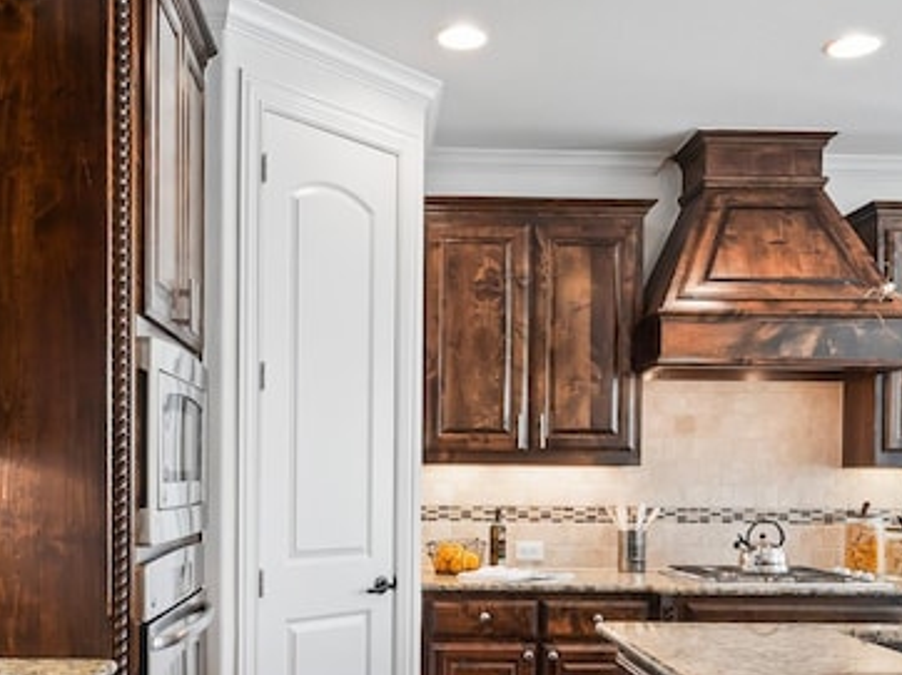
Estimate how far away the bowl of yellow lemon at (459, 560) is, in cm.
428.1
